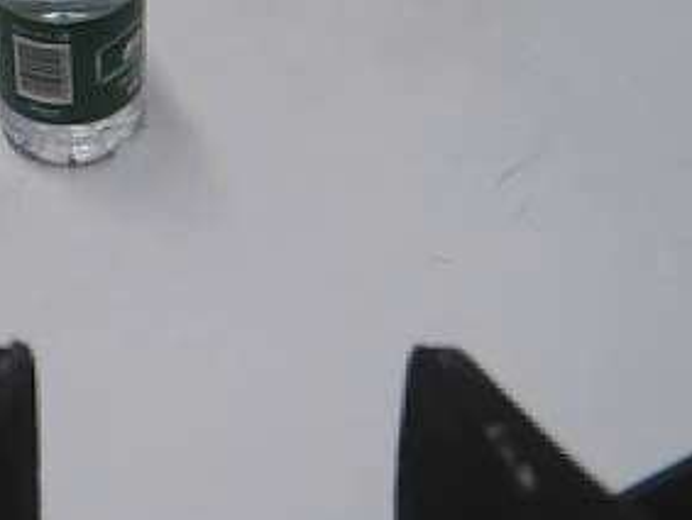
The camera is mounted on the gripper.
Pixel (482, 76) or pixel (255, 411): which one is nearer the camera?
pixel (255, 411)
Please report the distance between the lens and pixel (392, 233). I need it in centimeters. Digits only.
45.3
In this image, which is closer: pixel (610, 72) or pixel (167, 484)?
pixel (167, 484)
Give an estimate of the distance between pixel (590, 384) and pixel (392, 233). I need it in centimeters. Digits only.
8.5
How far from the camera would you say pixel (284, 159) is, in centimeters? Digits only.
46.7
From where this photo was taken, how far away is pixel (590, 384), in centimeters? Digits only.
42.7
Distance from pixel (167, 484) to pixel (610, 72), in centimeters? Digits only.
26.2
